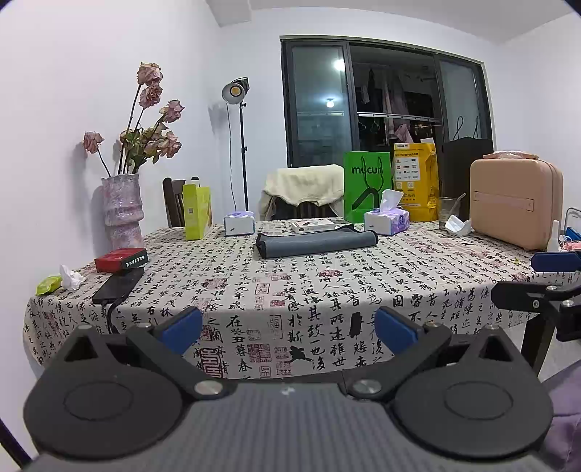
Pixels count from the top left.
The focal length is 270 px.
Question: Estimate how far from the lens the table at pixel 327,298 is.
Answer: 16.0 inches

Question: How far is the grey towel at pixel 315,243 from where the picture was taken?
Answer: 25.3 inches

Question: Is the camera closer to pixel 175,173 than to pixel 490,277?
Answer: no

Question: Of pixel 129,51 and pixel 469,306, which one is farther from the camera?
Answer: pixel 129,51

